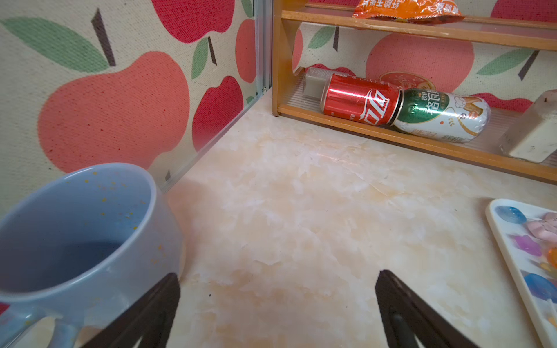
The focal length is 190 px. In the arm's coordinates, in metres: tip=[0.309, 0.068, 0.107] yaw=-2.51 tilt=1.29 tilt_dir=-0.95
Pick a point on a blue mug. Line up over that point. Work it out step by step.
Blue mug: at (91, 238)
Spot straight below the gripper: (270, 326)
Error right in the picture ≈ -0.157 m
Error up in the picture ≈ 0.050 m
Picture right, in the arm's axes = (cos(yaw), sin(yaw)) = (cos(-2.51), sin(-2.51)) = (-0.807, -0.590)
Picture up, in the arm's axes = (-sin(yaw), cos(yaw)) = (0.590, -0.807)
Move = error right × picture right + error up × picture up = -0.157 × (-0.807, -0.590) + 0.050 × (0.590, -0.807) = (0.156, 0.052) m
Goal = tip + move = (0.309, 0.068) + (0.156, 0.052) = (0.465, 0.120) m
Length of the move = √(0.156² + 0.052²) = 0.164 m
Already lined up (within 0.02 m)? 0.164 ≥ 0.02, so no
